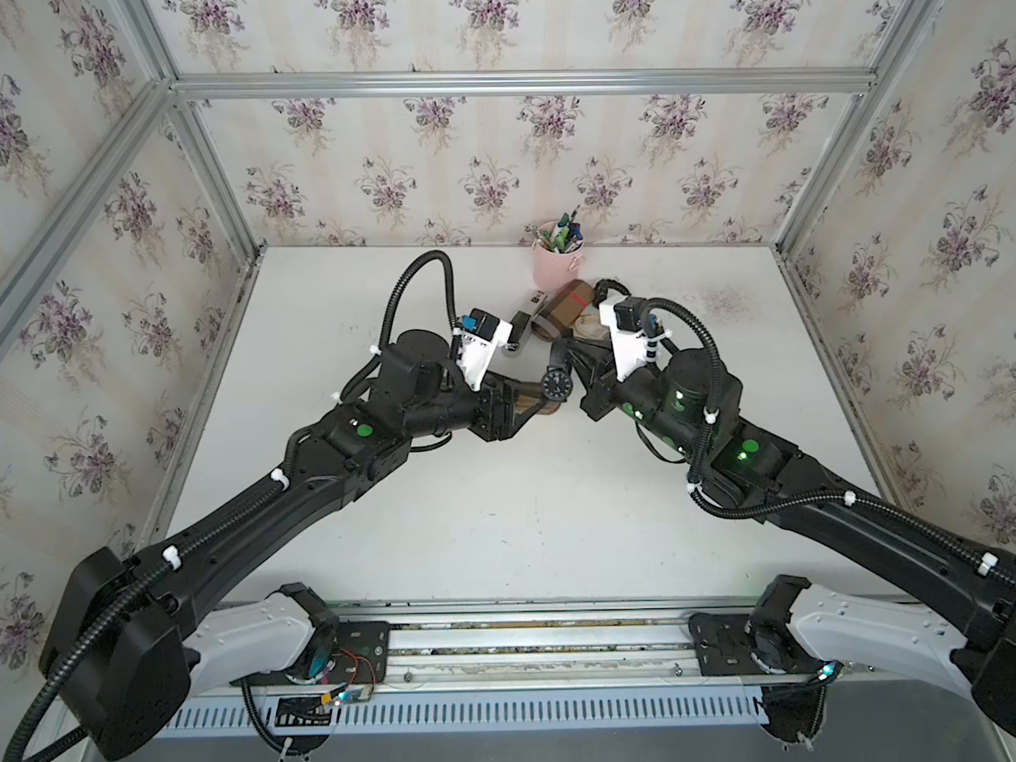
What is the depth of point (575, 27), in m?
0.925
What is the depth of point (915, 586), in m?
0.461
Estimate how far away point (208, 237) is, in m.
1.104
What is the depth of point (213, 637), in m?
0.499
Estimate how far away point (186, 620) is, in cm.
41.6
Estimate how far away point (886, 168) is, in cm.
97.2
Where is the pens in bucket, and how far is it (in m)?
(566, 236), 1.070 m
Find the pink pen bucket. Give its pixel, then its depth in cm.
(553, 270), 108.7 cm
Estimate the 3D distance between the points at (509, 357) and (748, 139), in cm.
61.7
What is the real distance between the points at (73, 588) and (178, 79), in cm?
81.2
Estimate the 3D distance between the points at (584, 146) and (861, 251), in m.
0.547
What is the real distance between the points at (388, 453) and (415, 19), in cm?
69.6
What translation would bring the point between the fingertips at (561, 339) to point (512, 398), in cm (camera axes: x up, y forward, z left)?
-6.2, -6.6, 6.4
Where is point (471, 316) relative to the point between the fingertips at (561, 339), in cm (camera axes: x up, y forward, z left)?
3.1, -4.3, 11.1
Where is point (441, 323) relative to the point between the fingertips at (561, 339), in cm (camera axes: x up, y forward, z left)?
2.3, -6.0, 14.5
